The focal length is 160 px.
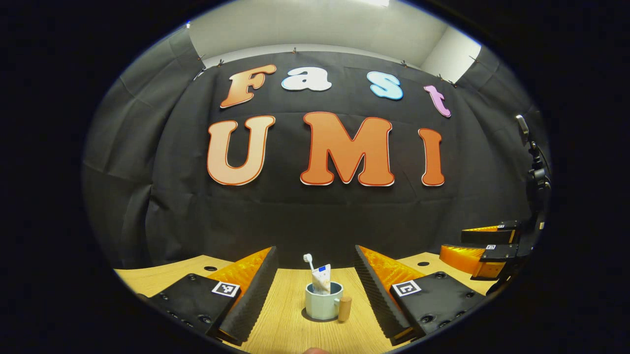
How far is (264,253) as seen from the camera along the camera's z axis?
0.396 feet

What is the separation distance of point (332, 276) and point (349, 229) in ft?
0.738

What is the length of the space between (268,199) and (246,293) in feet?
1.686

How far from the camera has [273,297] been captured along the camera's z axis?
0.327 metres

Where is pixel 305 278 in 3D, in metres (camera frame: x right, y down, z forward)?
(-0.038, 0.412, 0.487)

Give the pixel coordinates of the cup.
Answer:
[322,305]

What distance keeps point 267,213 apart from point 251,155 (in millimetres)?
254

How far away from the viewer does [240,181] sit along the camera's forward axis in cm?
54.5

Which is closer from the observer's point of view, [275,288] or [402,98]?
[275,288]

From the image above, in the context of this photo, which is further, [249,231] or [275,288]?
[249,231]

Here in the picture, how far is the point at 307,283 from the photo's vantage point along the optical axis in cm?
44.3

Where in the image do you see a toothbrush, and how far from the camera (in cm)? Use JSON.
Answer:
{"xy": [309, 260], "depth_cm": 30.9}

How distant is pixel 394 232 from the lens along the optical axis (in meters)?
0.580

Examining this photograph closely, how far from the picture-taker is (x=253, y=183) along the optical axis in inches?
21.85

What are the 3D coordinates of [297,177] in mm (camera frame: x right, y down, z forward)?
(-67, -17, 566)

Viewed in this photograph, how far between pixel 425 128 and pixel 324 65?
0.648m

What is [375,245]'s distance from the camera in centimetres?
57.2

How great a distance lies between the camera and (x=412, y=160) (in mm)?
594

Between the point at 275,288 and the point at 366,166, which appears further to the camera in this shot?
the point at 366,166
